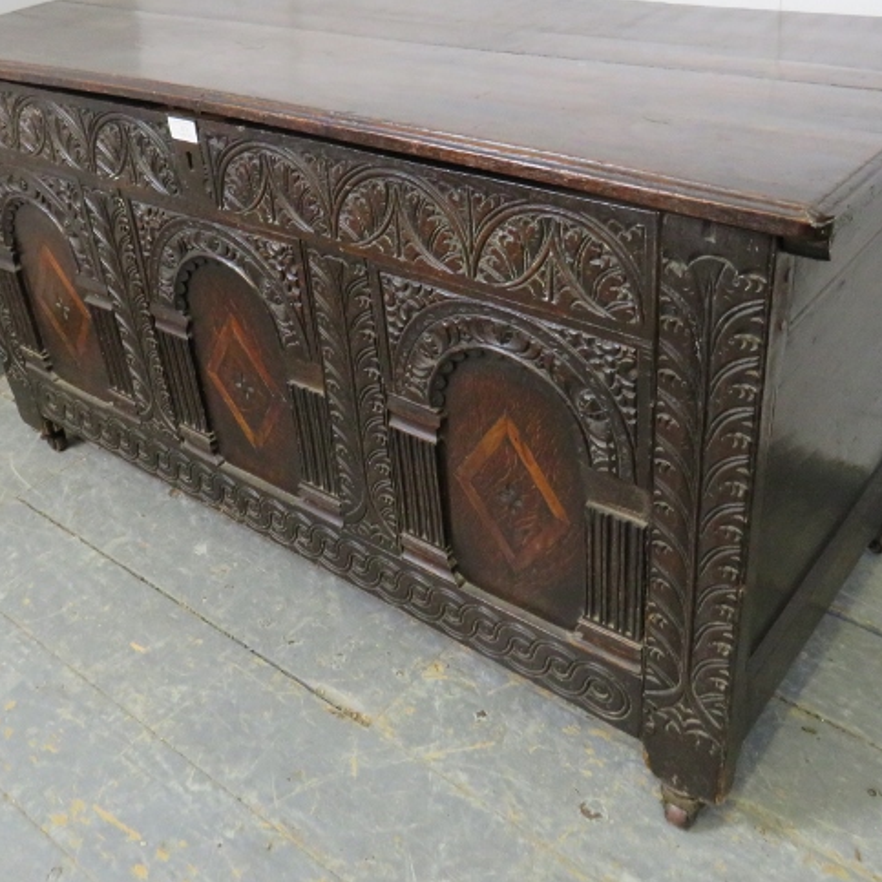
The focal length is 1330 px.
Prompt: For this image, determine the depth of the wooden chest lid at column 535, row 83. Tell me briefly.
Response: Roughly 1.56 metres from the viewpoint.

Prompt: please estimate depth for the spot at pixel column 793, row 205
Tell me briefly.
Response: I'd say 1.21 metres.

Prompt: Could you estimate how far the chest front panel at column 388, row 371 is from the camera? Tell me briefly.
Response: 1.67 metres from the camera.

Prompt: Which is nearer to us in this shot, the spot at pixel column 353, row 435 or the carved vertical stile at column 700, row 490? Tell me briefly.
Response: That would be the carved vertical stile at column 700, row 490.

Prompt: Now find how far the spot at pixel column 269, row 156 is from the carved vertical stile at column 700, row 490. Tell me briefly.
Response: Just about 0.65 metres.

